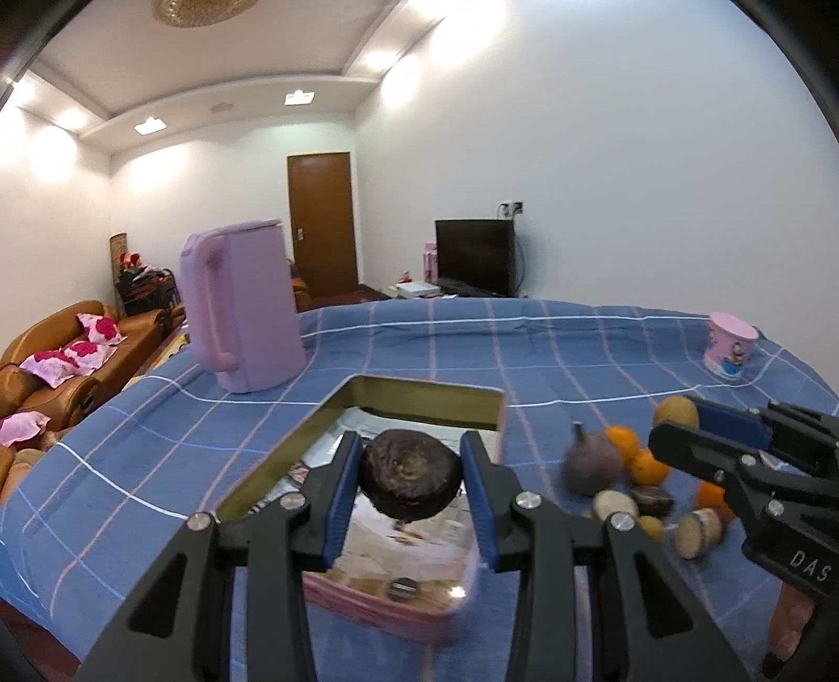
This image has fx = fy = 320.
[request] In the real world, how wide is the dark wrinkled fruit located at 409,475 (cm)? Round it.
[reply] 3 centimetres, roughly.
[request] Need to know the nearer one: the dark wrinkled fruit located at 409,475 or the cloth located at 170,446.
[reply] The dark wrinkled fruit.
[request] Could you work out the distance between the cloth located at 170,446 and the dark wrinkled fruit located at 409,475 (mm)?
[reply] About 307 millimetres apart.
